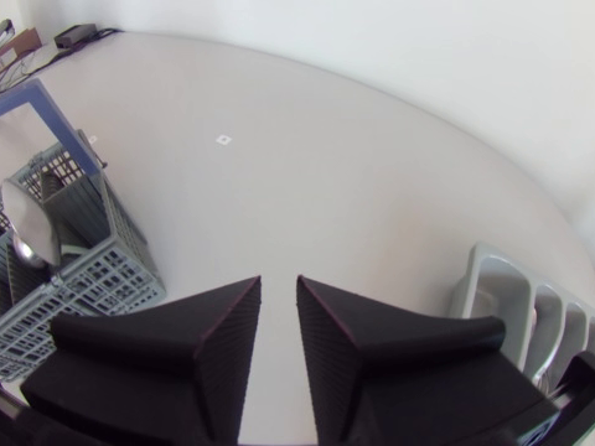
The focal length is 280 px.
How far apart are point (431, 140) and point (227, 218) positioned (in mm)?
330

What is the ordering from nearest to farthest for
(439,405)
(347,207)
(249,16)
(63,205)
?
(439,405) → (63,205) → (347,207) → (249,16)

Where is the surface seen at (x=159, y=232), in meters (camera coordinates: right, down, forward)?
(-0.150, 0.011, 0.281)

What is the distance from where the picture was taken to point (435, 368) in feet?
0.130

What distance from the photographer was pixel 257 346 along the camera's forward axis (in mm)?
230

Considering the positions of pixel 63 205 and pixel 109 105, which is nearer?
pixel 63 205

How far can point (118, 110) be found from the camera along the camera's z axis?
0.398 metres

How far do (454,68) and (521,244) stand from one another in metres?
0.295

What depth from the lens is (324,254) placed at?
283 mm

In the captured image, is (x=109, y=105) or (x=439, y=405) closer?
(x=439, y=405)

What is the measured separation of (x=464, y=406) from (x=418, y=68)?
50.4cm

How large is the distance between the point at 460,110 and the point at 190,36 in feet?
2.164

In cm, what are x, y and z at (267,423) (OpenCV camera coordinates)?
(-2.3, 17.0, 19.4)

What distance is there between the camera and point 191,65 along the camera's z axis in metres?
0.484

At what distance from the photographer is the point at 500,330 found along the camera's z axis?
40 millimetres

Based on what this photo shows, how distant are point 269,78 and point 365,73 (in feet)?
0.584

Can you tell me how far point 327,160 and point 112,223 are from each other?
0.266m

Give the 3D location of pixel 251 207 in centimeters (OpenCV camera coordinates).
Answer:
(-5.1, -1.7, 30.7)

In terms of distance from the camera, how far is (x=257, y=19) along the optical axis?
0.469m

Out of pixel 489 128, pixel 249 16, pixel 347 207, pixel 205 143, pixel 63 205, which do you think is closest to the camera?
pixel 63 205

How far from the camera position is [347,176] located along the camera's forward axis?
1.118 feet

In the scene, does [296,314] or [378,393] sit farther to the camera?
[296,314]

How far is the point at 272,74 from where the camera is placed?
1.529 feet
